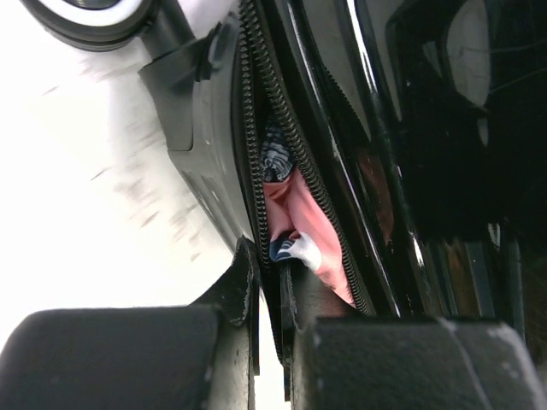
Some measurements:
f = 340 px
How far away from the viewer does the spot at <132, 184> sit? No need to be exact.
20 cm

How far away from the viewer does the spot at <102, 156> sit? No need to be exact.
18 cm

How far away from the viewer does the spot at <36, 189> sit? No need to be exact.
17 cm

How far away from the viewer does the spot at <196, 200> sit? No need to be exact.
22 cm

